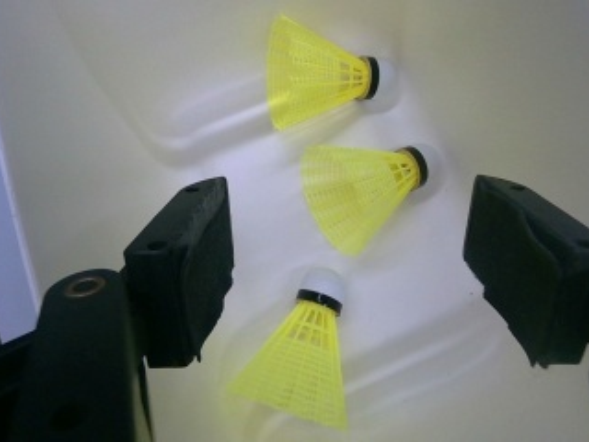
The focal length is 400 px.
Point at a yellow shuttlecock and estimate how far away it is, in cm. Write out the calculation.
Location: (358, 179)
Edges: (365, 150), (365, 244)
Size in the image = 244 - 150 = 94 px
True size ≈ 5.1 cm
Depth = focal length * true size / size in the image = 400 * 5.1 / 94 = 21.7 cm
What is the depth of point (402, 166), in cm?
23.1
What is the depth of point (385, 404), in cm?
23.4
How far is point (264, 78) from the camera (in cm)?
26.8
